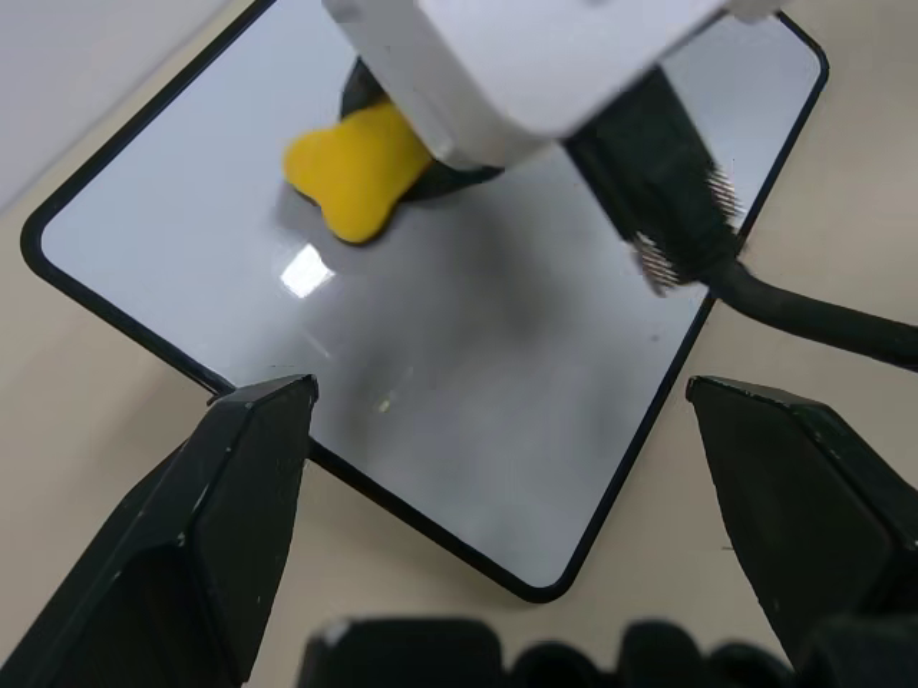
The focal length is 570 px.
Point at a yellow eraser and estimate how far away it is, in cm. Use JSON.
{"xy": [359, 165], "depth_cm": 15.1}
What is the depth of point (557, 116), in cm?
7.8
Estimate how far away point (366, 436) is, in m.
0.15
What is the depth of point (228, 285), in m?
0.15
